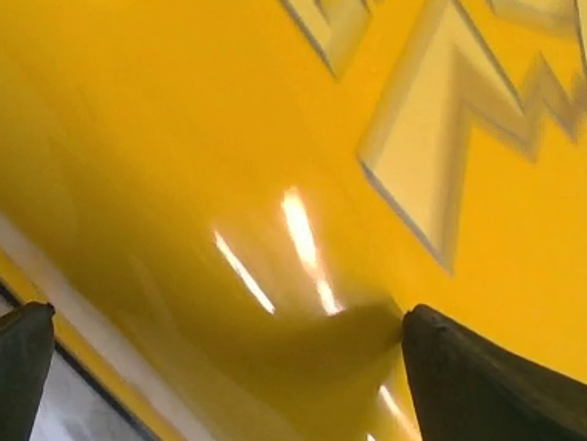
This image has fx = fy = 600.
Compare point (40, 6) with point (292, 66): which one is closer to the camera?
Point (40, 6).
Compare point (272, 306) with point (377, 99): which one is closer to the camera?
Point (272, 306).
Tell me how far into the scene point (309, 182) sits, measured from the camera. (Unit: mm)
144 mm.
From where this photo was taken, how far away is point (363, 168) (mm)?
152 mm.
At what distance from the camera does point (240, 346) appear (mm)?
137 mm.
